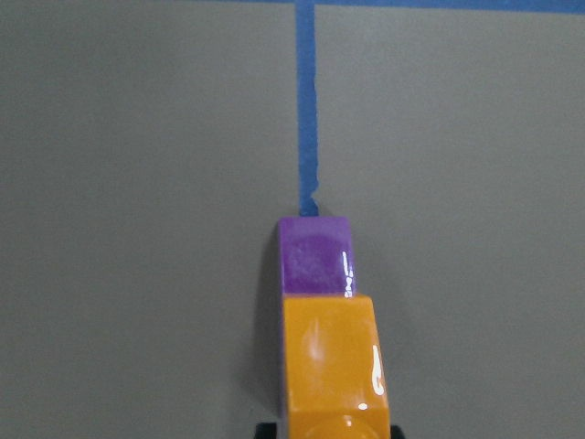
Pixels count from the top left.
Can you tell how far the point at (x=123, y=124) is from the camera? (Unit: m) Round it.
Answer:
0.20 m.
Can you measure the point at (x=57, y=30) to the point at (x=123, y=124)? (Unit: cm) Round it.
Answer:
6 cm.
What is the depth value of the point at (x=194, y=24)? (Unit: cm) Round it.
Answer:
21 cm.
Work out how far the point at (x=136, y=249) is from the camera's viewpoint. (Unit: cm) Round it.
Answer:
20 cm.
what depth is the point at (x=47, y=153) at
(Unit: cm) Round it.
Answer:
20 cm.
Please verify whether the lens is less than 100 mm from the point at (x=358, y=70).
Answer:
Nope.
